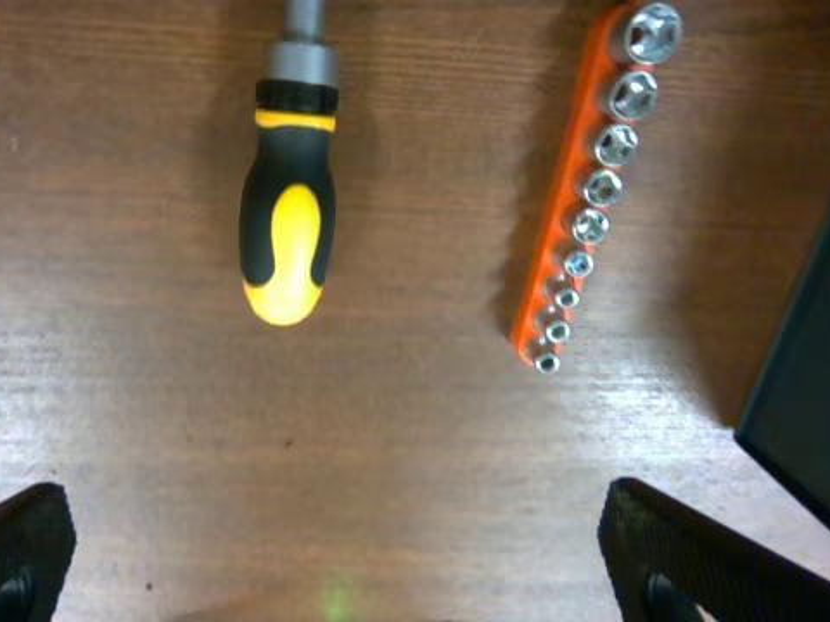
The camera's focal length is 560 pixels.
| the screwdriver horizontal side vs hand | left |
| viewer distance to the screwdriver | 164 millimetres |
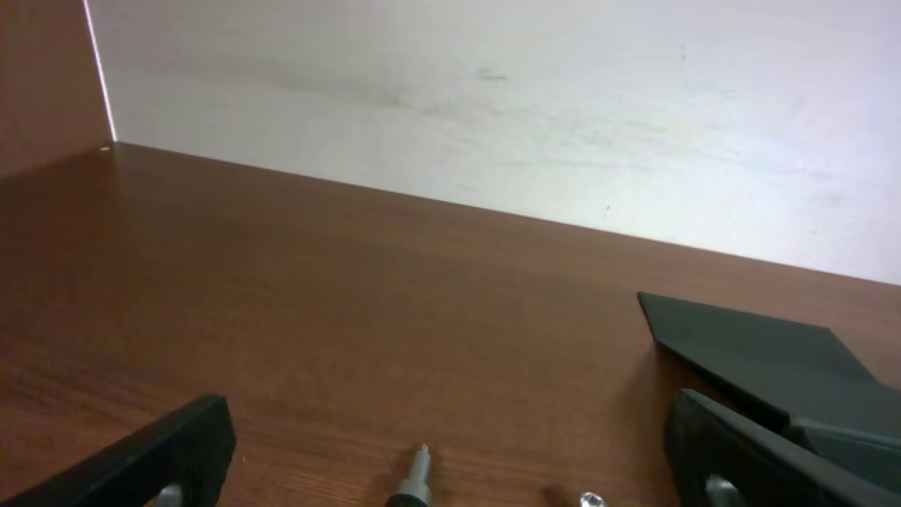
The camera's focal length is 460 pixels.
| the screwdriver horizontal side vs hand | left |
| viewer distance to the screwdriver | 243 millimetres |
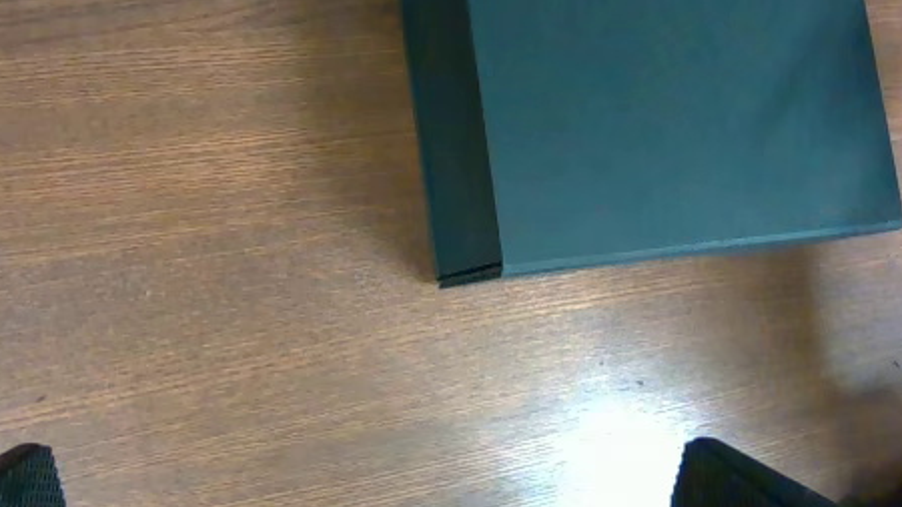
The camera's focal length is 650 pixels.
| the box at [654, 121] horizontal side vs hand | right |
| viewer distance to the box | 272 millimetres |
